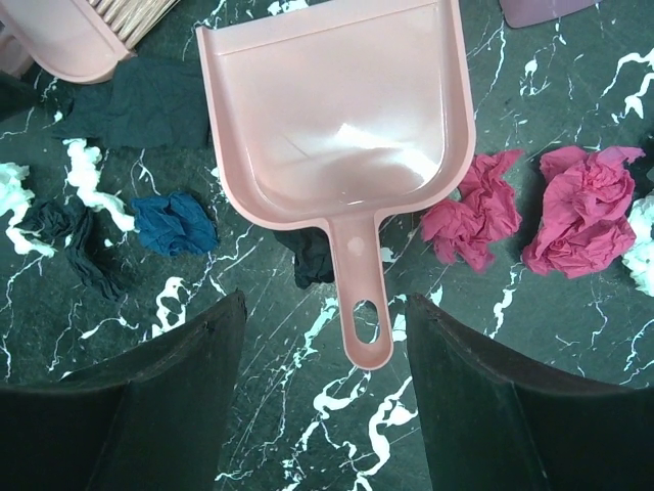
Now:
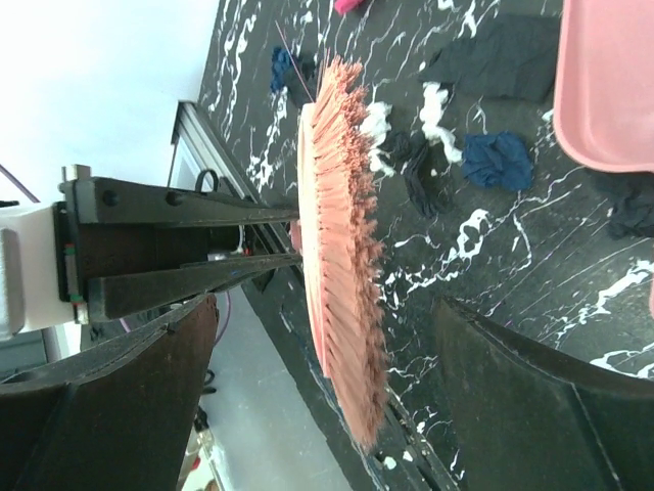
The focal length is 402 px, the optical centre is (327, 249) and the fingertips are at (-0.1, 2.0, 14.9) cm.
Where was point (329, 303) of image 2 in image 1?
out of view
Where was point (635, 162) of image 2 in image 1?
[301, 215]
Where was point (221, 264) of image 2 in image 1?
out of view
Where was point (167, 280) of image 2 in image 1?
out of view
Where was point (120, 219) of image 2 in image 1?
out of view
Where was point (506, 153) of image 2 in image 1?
[184, 215]
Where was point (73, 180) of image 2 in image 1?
out of view
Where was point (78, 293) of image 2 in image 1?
out of view
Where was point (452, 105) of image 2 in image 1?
[109, 164]
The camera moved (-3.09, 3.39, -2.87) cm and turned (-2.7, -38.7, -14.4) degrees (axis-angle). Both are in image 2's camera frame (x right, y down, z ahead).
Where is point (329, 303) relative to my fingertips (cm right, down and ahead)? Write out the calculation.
In image 1: out of view, so can't triangulate
Estimated depth: about 16.5 cm
Right of the camera = (x - centre x) * depth / focal length = (329 - 327) * 16.5 / 402 = 0.1 cm
Down from the camera = (y - centre y) * depth / focal length = (303 - 249) * 16.5 / 402 = 2.2 cm
Offset = (right, down, depth) - fingertips = (0.1, 2.2, 16.5) - (-0.1, 2.0, 14.9) = (0.2, 0.2, 1.6) cm
Between the fingers? maybe
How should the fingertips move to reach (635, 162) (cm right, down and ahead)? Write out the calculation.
In image 1: (301, 215)
Lens distortion: small
With the camera's turn undone = (301, 215) rotated by (2.7, 38.7, 14.4) degrees = (622, 219)
Shift in y = 219 - 162 = 57 px
Pixels from centre = 219 - 249 = -30 px
Depth = (focal length * move down - pixels from centre * move ahead) / shift = (402 * 3.39 - (-30) * (-2.87)) / 57 = (1362.78 - 86.1) / 57 = 1276.68 / 57 = 22.4 cm
Right of the camera: about 17.4 cm
Down from the camera: about -4.9 cm
Offset = (right, down, depth) - fingertips = (17.4, -4.9, 22.4) - (-0.1, 2.0, 14.9) = (17.5, -6.9, 7.5) cm
Between the fingers? no
